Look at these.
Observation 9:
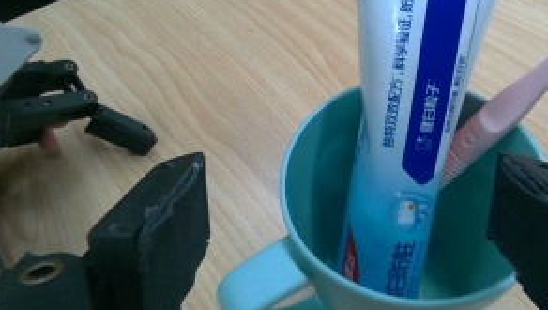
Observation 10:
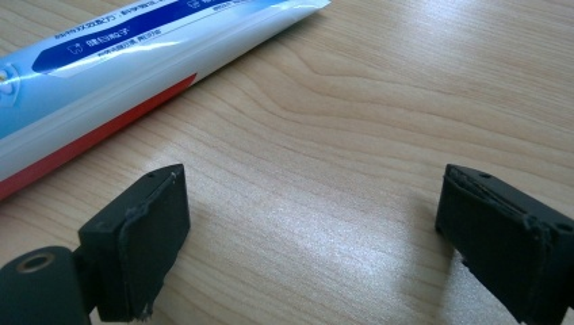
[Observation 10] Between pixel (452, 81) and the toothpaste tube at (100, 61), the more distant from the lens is pixel (452, 81).
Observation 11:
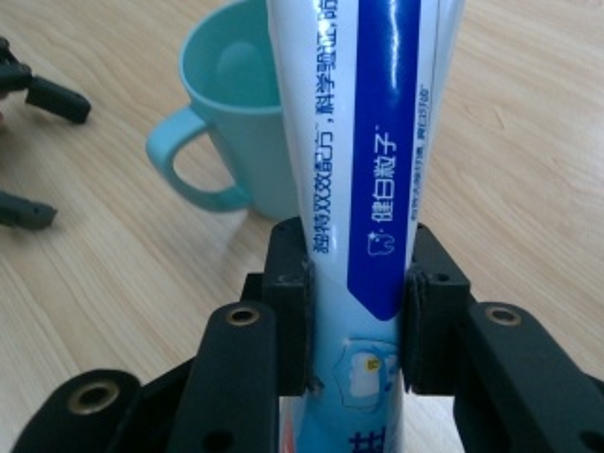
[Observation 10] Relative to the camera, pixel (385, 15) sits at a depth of 15.3 centimetres.
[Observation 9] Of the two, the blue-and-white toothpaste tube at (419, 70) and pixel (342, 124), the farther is pixel (342, 124).
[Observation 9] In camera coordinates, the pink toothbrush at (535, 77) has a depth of 12.4 centimetres.
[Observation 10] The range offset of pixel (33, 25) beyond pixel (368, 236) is 5.2 centimetres.
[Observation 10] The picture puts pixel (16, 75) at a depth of 9.1 centimetres.
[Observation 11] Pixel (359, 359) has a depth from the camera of 7.4 centimetres.
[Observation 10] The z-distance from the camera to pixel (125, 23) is 10.9 centimetres.
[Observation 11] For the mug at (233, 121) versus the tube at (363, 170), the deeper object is the mug.
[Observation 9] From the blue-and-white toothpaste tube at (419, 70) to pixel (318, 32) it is 23.4 centimetres.
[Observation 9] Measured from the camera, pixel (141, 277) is 6.8 centimetres away.
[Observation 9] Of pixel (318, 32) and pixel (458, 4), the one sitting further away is pixel (318, 32).
